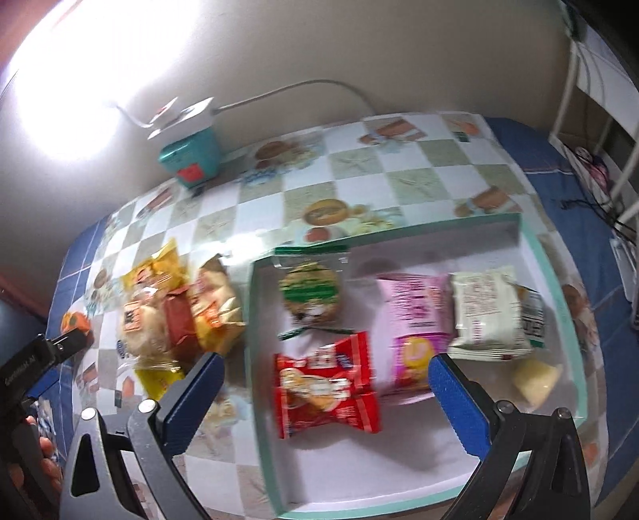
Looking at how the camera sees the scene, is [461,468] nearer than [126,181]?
Yes

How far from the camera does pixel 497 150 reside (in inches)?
10.75

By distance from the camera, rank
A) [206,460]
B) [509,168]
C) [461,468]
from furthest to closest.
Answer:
[509,168] → [206,460] → [461,468]

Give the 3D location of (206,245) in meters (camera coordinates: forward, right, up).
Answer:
(0.290, -0.152, 0.047)

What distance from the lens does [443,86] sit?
28.8cm

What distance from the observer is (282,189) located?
0.306 meters

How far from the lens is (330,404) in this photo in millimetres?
152

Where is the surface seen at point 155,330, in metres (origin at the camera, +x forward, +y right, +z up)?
(0.200, -0.168, -0.048)

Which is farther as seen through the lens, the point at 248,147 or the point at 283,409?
the point at 248,147

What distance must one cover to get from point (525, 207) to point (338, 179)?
25.6cm

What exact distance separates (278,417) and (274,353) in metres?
0.058

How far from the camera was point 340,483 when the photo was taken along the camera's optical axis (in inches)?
6.04

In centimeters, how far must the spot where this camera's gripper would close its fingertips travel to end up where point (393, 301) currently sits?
7.8

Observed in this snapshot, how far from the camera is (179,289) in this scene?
222 mm

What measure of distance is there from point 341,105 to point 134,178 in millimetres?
431

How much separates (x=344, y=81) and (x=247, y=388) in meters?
0.434

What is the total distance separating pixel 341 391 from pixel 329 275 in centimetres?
9.5

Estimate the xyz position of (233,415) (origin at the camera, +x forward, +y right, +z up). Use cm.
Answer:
(19.6, -8.5, -12.6)

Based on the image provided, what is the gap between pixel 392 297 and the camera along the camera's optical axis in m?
0.185

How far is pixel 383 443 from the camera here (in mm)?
164

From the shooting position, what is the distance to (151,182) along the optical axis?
0.386m

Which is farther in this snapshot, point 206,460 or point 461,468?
point 206,460

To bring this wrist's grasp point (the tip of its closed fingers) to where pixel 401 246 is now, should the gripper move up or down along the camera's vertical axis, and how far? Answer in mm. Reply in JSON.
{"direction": "up", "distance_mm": 70}

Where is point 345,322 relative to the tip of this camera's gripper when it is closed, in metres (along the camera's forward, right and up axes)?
(0.084, 0.018, 0.001)

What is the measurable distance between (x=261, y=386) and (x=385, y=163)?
298 millimetres

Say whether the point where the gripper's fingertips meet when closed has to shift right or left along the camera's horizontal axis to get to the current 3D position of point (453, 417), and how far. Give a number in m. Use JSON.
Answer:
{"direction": "right", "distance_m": 0.050}

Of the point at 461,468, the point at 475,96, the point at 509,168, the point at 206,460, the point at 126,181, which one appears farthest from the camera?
the point at 126,181
